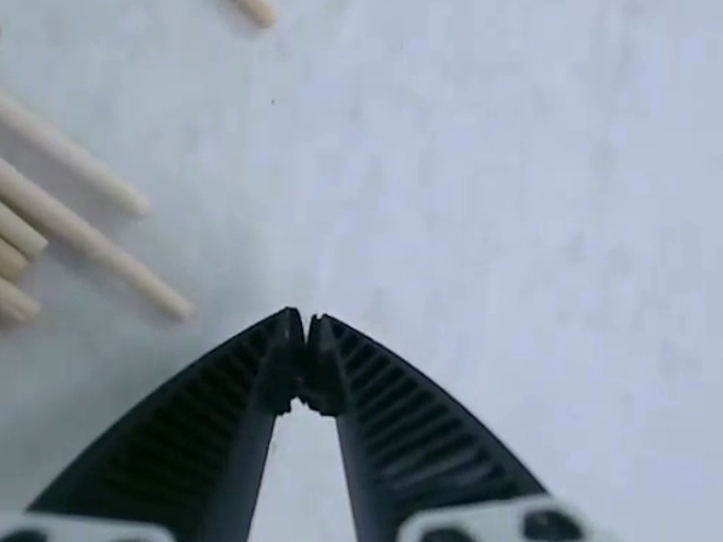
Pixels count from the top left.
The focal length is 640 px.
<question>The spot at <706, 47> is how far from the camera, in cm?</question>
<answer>19.9 centimeters</answer>
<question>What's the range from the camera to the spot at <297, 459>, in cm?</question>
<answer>15.7 centimeters</answer>
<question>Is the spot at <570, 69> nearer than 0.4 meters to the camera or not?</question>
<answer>Yes</answer>
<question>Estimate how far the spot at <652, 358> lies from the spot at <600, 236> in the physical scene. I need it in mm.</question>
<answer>42 millimeters</answer>
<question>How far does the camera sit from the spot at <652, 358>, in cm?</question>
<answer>19.9 centimeters</answer>
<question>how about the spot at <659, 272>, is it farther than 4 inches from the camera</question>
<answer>Yes</answer>
